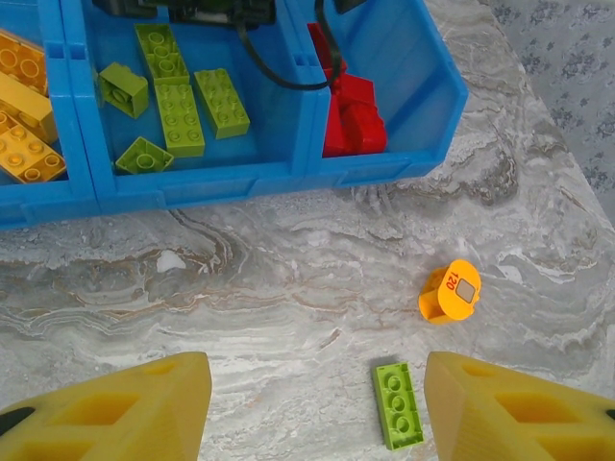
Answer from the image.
Prompt: Point (594, 310) — depth?
Response: Depth: 45.0 centimeters.

Prompt: Tell me: point (245, 268) or point (184, 16), which is nearer the camera?
Response: That would be point (184, 16).

Prompt: Please tell me the depth of point (530, 30) as seen from the camera.
Response: The camera is 65.8 centimeters from point (530, 30).

Prompt: what depth is point (258, 186) at
Response: It's 30.3 centimeters away.

Prompt: Report the depth value at point (260, 118).
Response: It's about 34.4 centimeters away.

Prompt: In this picture, how far from the camera is point (359, 384)?
Response: About 31.8 centimeters.

Prompt: Checking: how far is point (359, 384) from point (530, 30)?
Response: Roughly 68.6 centimeters.

